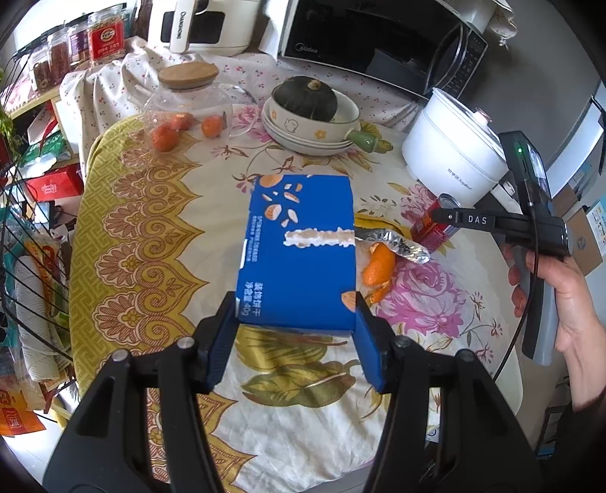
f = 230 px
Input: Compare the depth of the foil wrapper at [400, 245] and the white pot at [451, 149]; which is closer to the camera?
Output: The foil wrapper.
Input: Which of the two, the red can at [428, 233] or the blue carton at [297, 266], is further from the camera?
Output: The red can.
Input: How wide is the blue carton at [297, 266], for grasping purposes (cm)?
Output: 5.6 centimetres.
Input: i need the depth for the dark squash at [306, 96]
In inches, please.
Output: 11.4 inches.
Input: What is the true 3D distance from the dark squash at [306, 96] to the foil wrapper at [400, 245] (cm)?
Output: 23.9 centimetres.
